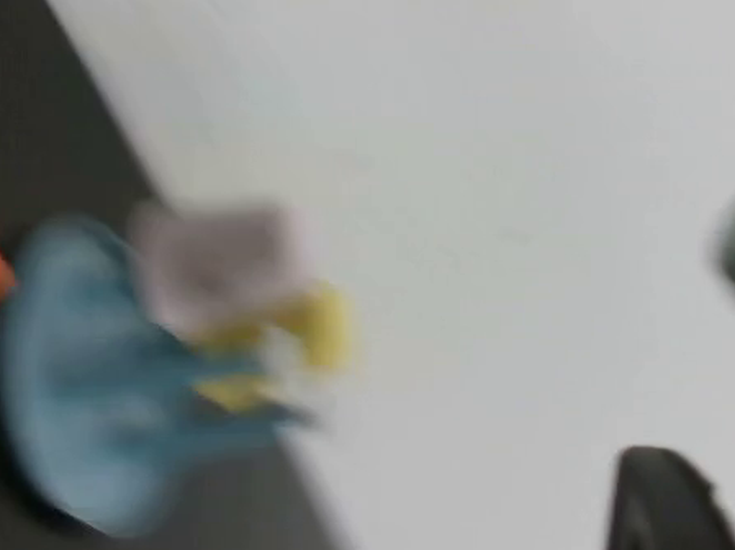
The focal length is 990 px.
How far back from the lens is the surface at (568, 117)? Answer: The surface at (568, 117) sits about 65.3 centimetres away.
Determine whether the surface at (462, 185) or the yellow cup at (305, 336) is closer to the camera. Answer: The yellow cup at (305, 336) is closer to the camera.
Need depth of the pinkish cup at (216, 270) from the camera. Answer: I'd say 53.8 centimetres.
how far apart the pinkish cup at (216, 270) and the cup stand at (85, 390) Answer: 9.4 centimetres or so.
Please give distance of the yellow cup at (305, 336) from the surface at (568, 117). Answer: approx 23.7 centimetres
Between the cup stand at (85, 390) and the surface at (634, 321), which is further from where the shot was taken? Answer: The surface at (634, 321), I'd say.
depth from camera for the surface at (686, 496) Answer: 10.0 centimetres or so.
